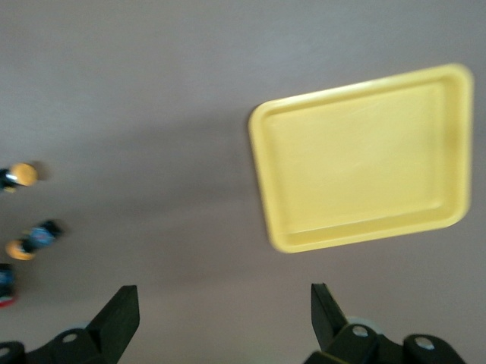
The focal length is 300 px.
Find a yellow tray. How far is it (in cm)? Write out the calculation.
Location: (365, 161)
Endpoints: (259, 181), (470, 141)
Size in the image = sqrt((470 - 259)^2 + (181 - 141)^2) = 215 px
Physical size ≈ 33.7 cm
Depth = focal length * physical size / size in the image = 300 * 33.7 / 215 = 47.0 cm
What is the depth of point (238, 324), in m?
0.602
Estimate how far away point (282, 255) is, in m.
0.552
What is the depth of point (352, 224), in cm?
52.8
